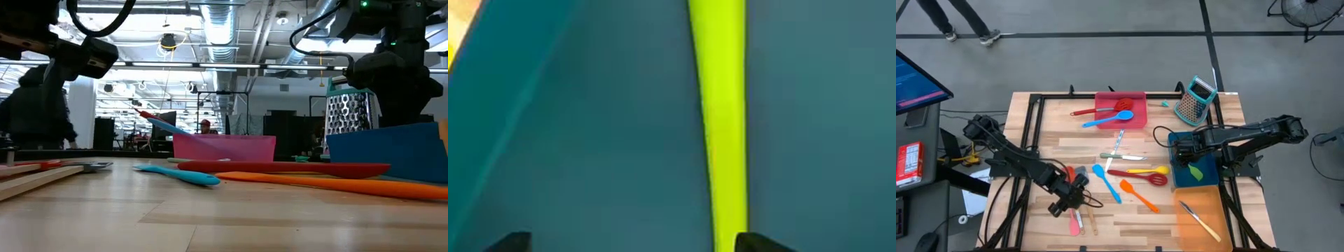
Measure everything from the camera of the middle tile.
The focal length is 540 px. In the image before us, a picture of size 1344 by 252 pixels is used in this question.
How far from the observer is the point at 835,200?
174 millimetres

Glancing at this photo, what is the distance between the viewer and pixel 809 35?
16.4 centimetres

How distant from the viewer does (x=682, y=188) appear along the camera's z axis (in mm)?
171

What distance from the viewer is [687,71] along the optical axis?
0.164m

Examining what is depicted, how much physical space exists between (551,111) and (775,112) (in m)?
0.068

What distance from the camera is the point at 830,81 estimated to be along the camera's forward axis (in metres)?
0.167

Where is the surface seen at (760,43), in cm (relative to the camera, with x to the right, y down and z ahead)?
(2.5, -2.4, 16.4)

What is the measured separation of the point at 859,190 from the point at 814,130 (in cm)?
2.4

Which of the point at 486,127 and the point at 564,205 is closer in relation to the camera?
the point at 486,127

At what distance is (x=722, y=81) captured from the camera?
0.528ft

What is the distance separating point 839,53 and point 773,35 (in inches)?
0.78

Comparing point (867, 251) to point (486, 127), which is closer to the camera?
point (486, 127)

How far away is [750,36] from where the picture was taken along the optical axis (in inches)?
6.42

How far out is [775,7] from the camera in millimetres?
162

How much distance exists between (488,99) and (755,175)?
0.279 ft

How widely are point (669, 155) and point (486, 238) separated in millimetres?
67

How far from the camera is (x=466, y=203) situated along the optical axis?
0.543 ft

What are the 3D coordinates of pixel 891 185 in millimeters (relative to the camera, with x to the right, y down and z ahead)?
(66, 19, 174)

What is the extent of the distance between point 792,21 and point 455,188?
0.109 metres

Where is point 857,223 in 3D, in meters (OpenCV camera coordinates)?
(0.057, 0.031, 0.176)
